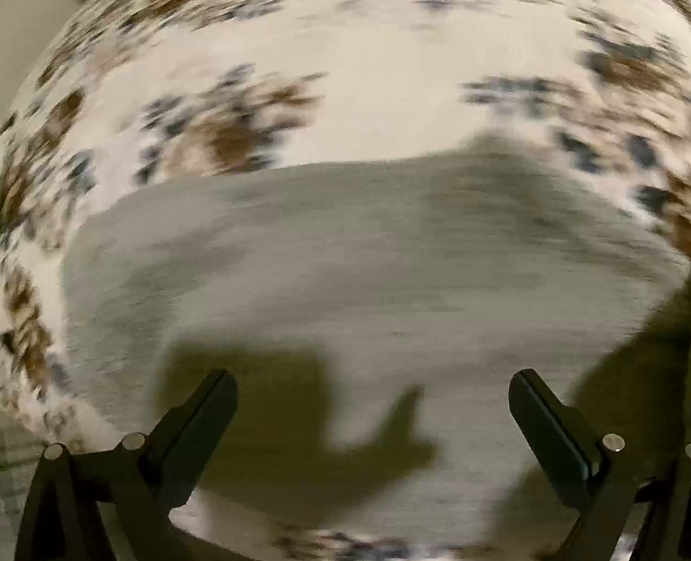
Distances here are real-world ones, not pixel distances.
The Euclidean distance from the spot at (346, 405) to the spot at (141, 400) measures 150 mm.
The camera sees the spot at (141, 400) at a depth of 195 mm.
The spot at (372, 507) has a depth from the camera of 165 mm.
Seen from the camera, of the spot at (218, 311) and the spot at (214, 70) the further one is the spot at (214, 70).
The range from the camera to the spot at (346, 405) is 174 mm.
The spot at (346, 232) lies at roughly 187 mm from the camera.
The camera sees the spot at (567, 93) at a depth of 194 mm.
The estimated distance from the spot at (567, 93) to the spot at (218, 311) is 310 mm.
